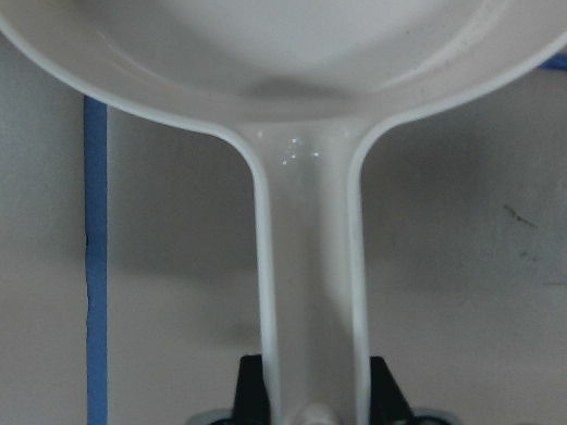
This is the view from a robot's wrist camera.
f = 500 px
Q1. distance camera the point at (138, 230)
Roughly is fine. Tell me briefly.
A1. Approximately 9 inches.

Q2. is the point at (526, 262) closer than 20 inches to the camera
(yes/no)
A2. yes

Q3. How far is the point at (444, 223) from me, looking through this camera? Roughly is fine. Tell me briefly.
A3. 9 inches.

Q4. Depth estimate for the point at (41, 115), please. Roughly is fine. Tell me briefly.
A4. The camera is 9 inches from the point at (41, 115).

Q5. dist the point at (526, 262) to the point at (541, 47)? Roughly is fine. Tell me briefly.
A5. The distance is about 5 inches.

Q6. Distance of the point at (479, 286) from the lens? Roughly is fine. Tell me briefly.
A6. That's 9 inches.

